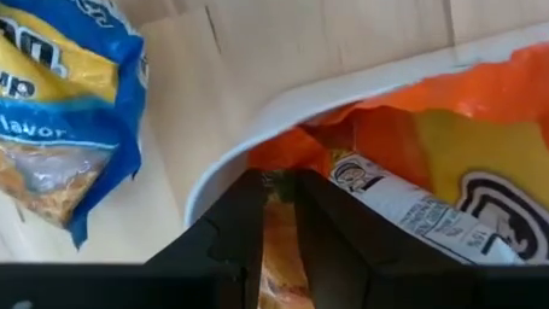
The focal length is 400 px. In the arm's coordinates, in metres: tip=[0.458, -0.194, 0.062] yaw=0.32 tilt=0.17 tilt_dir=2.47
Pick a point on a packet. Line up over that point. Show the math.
Packet: at (1, 52)
Spot straight below the gripper: (280, 131)
Offset right in the picture ≈ -0.080 m
Offset up in the picture ≈ 0.037 m
Picture right, in the arm's axes = (cos(yaw), sin(yaw)) = (cos(0.32), sin(0.32)) = (0.949, 0.315)
Picture up, in the arm's axes = (-sin(yaw), cos(yaw)) = (-0.315, 0.949)
Move = offset right × picture right + offset up × picture up = -0.080 × (0.949, 0.315) + 0.037 × (-0.315, 0.949) = (-0.088, 0.010) m
Target = tip + move = (0.458, -0.194) + (-0.088, 0.010) = (0.370, -0.184) m
Length of the move = √((-0.088)² + 0.010²) = 0.089 m
Lined up to begin with (within 0.02 m)? 0.089 ≥ 0.02, so no
